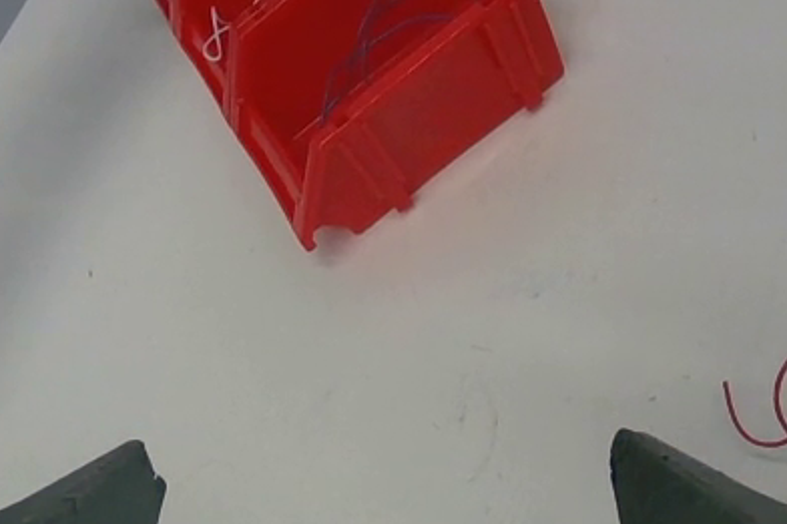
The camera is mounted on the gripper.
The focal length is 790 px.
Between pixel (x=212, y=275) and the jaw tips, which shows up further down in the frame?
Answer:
In the frame, the jaw tips appear further down.
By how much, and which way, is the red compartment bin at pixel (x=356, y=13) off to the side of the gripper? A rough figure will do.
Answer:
Maybe 20 mm to the left.
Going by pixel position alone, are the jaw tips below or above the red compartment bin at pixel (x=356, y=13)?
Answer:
The jaw tips appear below the red compartment bin at pixel (x=356, y=13) in the frame.
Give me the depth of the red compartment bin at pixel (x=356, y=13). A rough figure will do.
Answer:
Roughly 459 mm.
